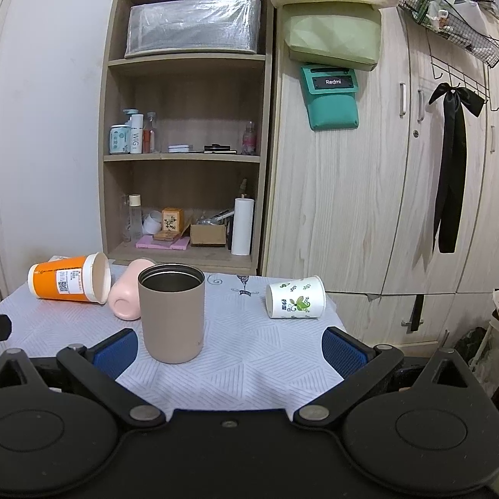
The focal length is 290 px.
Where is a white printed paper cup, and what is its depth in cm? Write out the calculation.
Location: (299, 298)
Edge pixels: (295, 280), (296, 318)
Span in the image = √((296 − 295)² + (318 − 280)²) = 38 px
Real span ≈ 5.9 cm
Distance = focal length × real span ÷ span in the image = 290 × 5.9 ÷ 38 = 45.0 cm
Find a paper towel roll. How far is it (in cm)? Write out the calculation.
Location: (243, 205)
Edge pixels: (240, 255), (244, 198)
Span in the image = √((244 − 240)² + (255 − 198)²) = 57 px
Real span ≈ 18.5 cm
Distance = focal length × real span ÷ span in the image = 290 × 18.5 ÷ 57 = 94.1 cm
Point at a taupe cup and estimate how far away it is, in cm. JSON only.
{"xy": [169, 329], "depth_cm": 30.4}
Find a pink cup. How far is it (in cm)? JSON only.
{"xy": [124, 304], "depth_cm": 38.5}
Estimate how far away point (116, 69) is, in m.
0.675
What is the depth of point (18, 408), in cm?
4.7
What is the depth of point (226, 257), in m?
0.899
